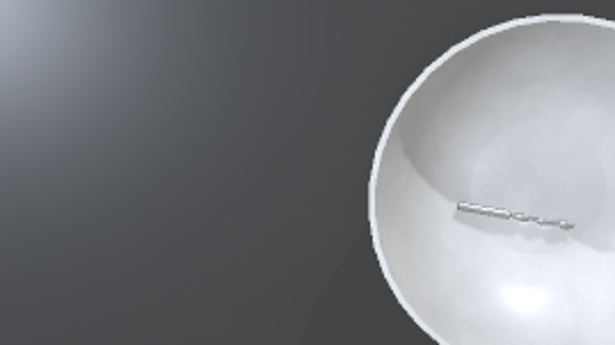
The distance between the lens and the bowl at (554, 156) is 43.1 cm.
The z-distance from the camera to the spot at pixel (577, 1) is 42.4 cm.
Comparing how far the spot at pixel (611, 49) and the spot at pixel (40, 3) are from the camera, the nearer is the spot at pixel (611, 49).
